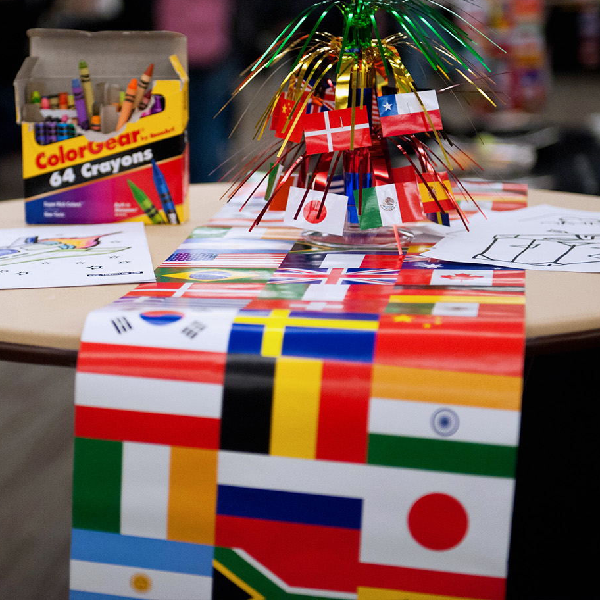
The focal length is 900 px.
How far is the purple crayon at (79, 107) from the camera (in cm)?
105.2
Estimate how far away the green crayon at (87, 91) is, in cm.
105.5
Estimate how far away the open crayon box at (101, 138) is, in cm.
106.7
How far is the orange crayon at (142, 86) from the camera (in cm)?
105.5
